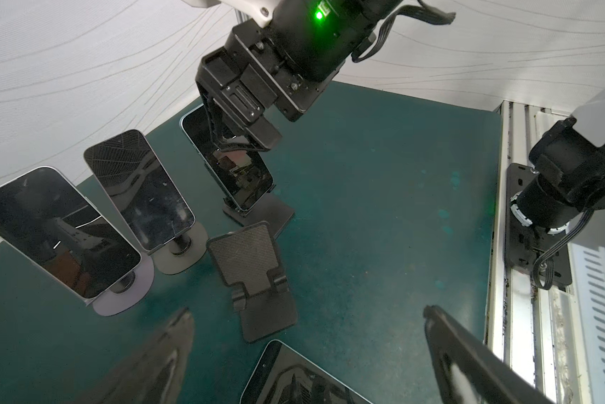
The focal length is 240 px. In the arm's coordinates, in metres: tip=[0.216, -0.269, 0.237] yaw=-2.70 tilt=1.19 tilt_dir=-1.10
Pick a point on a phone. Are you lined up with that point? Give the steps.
Phone: pixel (303, 379)
Spot straight below the gripper: (320, 379)
Offset right in the image ~ -0.018 m
Offset up in the image ~ 0.000 m
Image right, in the arm's axes = (cos(yaw), sin(yaw)) = (cos(-2.70), sin(-2.70)) = (-0.904, -0.427)
Image up, in the arm's axes = (-sin(yaw), cos(yaw)) = (0.427, -0.904)
Move = offset right * image right + offset up * image up = -0.018 * (-0.904, -0.427) + 0.000 * (0.427, -0.904) = (0.016, 0.008) m
Goal = tip + move = (0.216, -0.269) + (0.016, 0.008) = (0.232, -0.261) m
Distance to move = sqrt(0.016**2 + 0.008**2) = 0.018 m
Lined up (within 0.02 m)? 0.018 < 0.02, so yes
